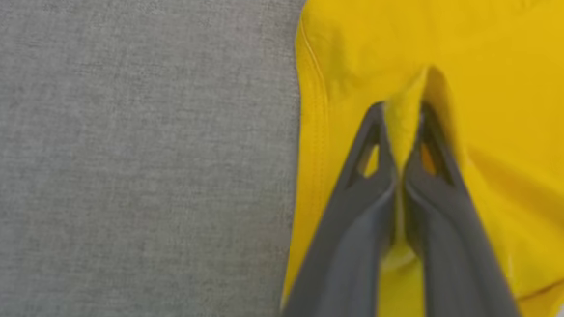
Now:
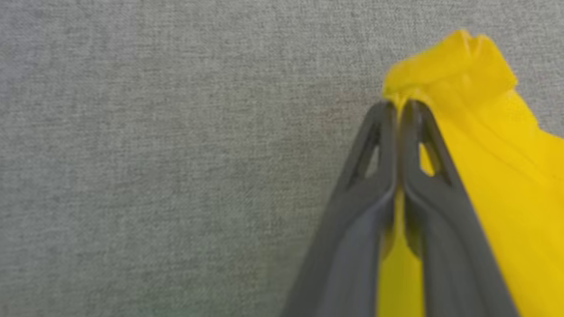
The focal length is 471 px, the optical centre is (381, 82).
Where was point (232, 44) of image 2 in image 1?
out of view
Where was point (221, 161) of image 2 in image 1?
out of view
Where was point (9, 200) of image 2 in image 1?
out of view
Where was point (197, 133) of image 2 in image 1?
out of view
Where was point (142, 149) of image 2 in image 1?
out of view
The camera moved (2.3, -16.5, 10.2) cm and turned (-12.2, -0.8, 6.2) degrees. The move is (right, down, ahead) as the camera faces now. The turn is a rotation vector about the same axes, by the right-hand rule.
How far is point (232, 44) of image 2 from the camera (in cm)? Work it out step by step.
Match in image 1: out of view, so can't triangulate
Depth by eye ≈ 14.5 cm
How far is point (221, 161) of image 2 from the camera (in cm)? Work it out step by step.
Match in image 1: out of view, so can't triangulate
Depth by eye ≈ 13.3 cm
